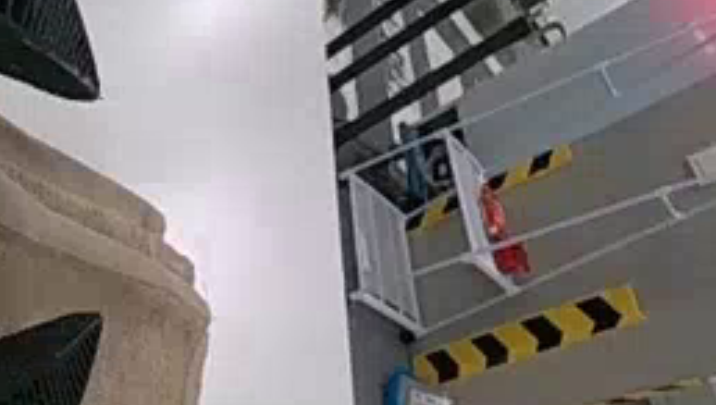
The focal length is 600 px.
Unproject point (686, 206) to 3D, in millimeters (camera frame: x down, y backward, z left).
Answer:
(13, -1960, -1033)

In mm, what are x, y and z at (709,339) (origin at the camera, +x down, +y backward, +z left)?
(470, -2122, -1193)

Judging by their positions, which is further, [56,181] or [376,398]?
[376,398]

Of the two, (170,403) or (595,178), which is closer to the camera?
(170,403)

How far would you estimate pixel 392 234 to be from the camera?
2.43 m

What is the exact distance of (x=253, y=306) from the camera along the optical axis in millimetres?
383

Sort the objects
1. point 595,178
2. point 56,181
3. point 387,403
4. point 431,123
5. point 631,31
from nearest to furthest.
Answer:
point 56,181, point 387,403, point 595,178, point 631,31, point 431,123

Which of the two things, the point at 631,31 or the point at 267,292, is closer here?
the point at 267,292

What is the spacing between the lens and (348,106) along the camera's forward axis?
2780mm

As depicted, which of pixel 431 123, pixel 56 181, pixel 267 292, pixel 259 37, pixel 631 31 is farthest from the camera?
pixel 431 123

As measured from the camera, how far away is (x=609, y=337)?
2066 mm

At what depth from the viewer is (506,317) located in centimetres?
214.2

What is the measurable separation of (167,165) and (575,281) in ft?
6.22

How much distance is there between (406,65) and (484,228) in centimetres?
206.3

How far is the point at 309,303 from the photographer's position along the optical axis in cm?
43.4

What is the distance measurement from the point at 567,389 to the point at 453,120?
4.067 feet

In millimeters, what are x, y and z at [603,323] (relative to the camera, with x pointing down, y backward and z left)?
(384, -1961, -776)

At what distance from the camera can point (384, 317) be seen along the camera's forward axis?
88.76 inches

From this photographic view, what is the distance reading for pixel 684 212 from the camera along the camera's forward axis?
1.94 meters

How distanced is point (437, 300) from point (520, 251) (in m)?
0.43

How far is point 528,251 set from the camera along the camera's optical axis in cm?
220.9

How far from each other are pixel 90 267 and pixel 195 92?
0.20m

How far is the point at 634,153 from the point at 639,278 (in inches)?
18.58
